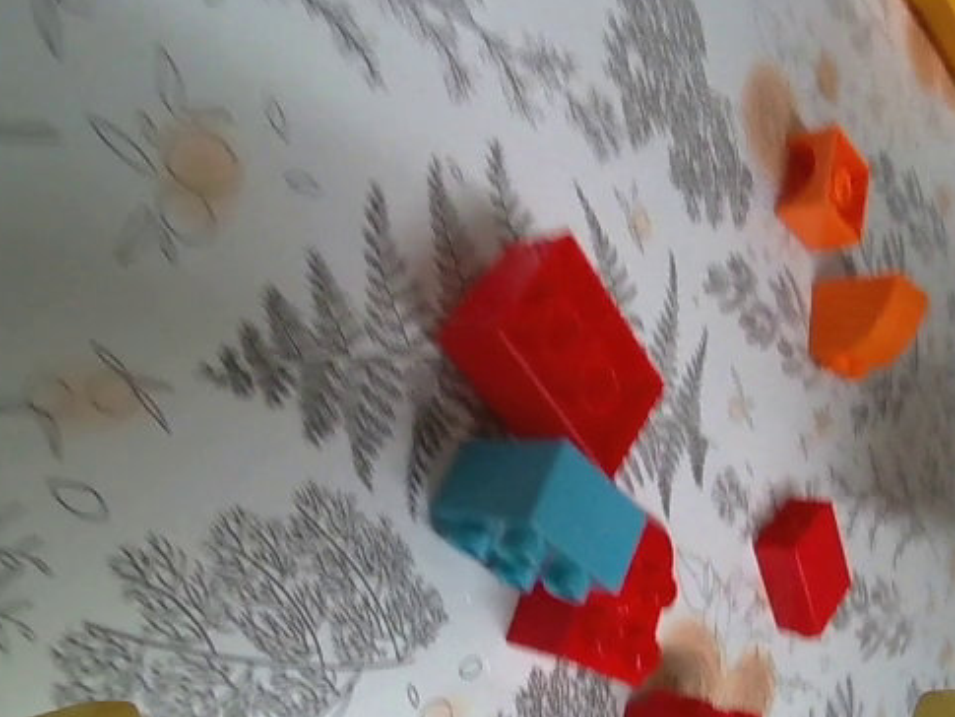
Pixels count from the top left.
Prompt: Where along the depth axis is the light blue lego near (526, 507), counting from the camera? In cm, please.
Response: 15

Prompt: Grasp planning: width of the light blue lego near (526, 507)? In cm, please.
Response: 4

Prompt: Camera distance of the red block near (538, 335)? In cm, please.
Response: 16

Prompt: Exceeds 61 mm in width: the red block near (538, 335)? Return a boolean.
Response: False

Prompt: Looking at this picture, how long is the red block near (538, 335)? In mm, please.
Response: 51

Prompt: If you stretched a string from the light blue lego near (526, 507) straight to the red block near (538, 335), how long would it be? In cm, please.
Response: 4

